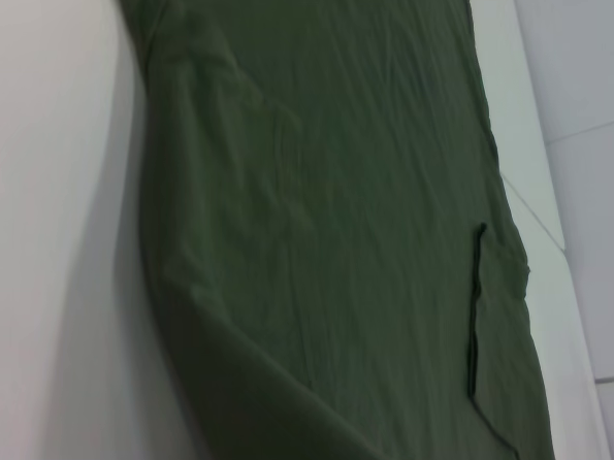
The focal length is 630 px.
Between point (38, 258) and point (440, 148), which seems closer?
point (38, 258)

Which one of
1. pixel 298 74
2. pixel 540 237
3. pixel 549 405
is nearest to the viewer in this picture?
pixel 298 74

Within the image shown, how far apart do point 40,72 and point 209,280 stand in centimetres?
8.4

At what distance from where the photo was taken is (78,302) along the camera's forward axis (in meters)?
0.180

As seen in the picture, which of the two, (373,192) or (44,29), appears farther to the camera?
(373,192)

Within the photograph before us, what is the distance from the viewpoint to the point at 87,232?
18.9cm

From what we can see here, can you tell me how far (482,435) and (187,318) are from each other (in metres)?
0.312

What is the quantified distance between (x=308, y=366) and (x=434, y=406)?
143mm

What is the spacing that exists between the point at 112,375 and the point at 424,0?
0.508 metres

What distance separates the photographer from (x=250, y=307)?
0.803 ft

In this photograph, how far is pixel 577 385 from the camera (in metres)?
0.779

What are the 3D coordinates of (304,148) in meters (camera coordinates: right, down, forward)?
(-0.001, -0.042, 0.320)

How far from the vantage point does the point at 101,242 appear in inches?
7.56

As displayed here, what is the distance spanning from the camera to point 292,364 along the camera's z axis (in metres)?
0.260

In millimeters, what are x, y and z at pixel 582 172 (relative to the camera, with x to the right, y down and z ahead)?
(428, -89, 999)

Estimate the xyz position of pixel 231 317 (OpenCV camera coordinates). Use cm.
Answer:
(-2.8, 3.3, 23.3)

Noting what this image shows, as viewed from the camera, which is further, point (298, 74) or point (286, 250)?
point (298, 74)

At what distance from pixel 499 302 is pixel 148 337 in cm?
41.2

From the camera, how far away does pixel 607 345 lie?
90.3 centimetres

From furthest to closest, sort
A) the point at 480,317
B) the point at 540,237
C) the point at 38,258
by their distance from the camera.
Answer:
1. the point at 540,237
2. the point at 480,317
3. the point at 38,258

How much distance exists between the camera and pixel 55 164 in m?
0.185

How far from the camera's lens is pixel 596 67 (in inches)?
40.72
